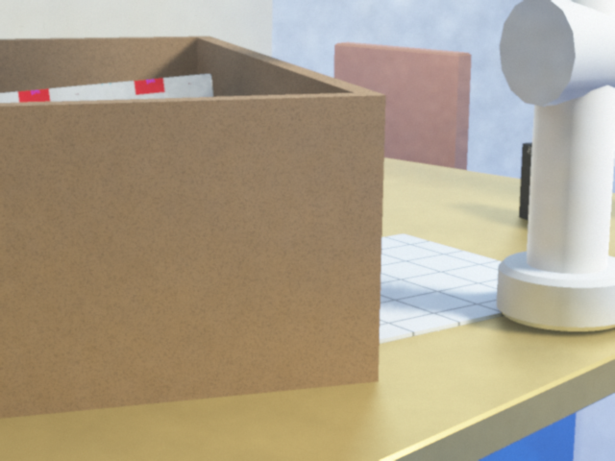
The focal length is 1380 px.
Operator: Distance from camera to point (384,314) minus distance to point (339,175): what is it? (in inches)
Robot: ~6.5 inches
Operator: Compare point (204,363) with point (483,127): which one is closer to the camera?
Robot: point (204,363)
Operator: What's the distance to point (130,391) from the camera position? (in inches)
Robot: ~30.2 inches
